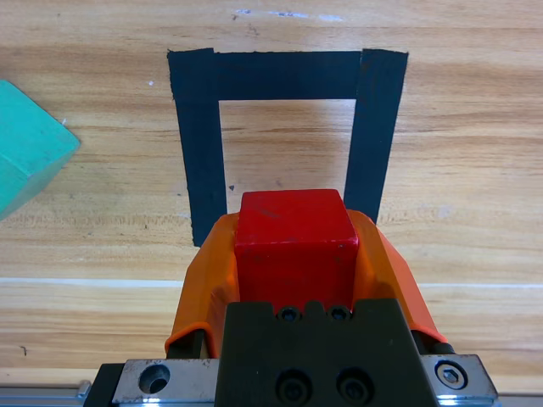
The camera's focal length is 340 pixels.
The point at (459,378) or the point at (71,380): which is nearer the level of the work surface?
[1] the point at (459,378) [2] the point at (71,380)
2

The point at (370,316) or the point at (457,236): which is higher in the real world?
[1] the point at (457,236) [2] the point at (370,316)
2

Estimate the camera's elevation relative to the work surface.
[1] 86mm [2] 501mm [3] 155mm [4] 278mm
3

